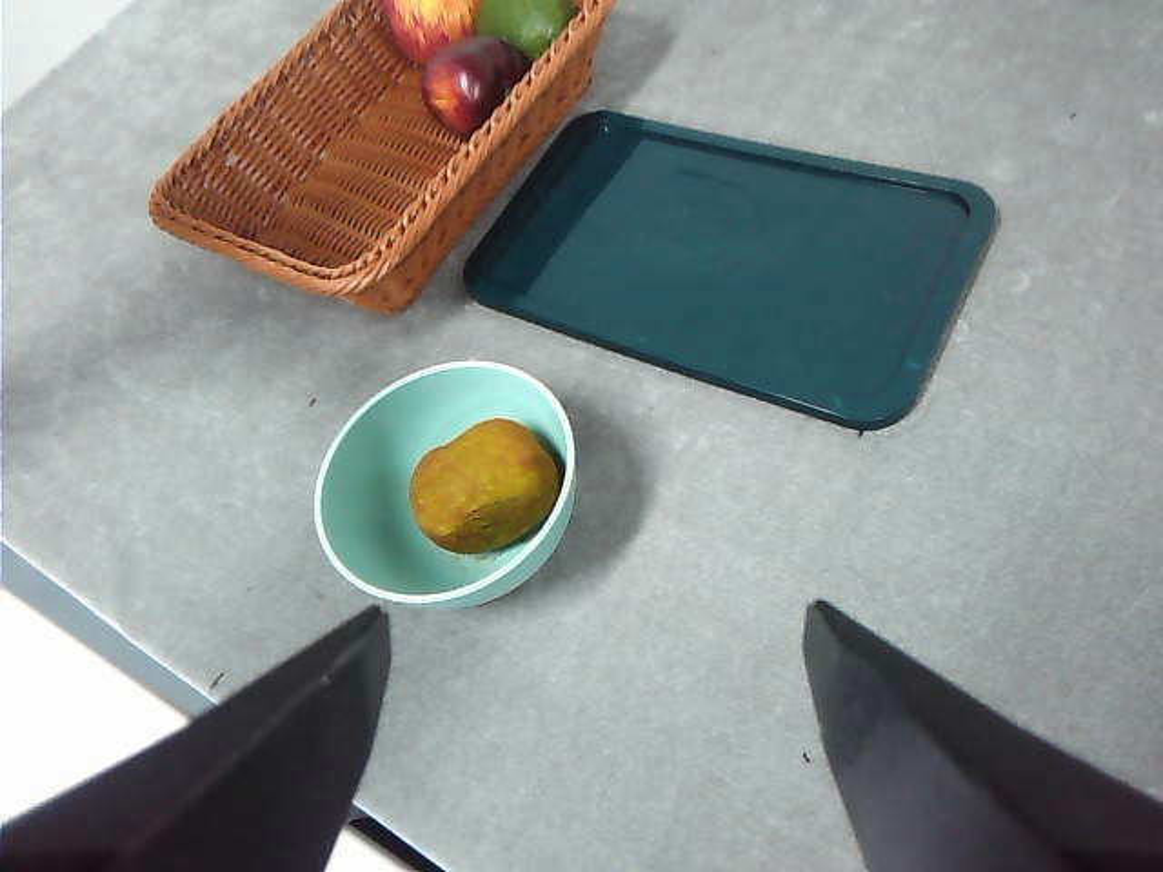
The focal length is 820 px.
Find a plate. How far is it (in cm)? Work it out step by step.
Pixel: (727, 255)
Edges: (523, 183), (954, 320)
Size in pixels = √((954 - 523)² + (320 - 183)²) = 452 px
Actual size ≈ 26.8 cm
Depth = focal length × actual size / size in pixels = 820 × 26.8 / 452 = 48.6 cm
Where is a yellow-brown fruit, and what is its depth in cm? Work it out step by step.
Pixel: (486, 484)
Edges: (419, 528), (549, 451)
Size in pixels = √((549 - 419)² + (528 - 451)²) = 151 px
Actual size ≈ 6.8 cm
Depth = focal length × actual size / size in pixels = 820 × 6.8 / 151 = 36.9 cm
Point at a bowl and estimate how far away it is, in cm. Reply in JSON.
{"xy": [349, 527], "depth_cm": 37.5}
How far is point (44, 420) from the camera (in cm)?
50.9
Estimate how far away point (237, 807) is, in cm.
8.0
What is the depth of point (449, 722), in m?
0.361
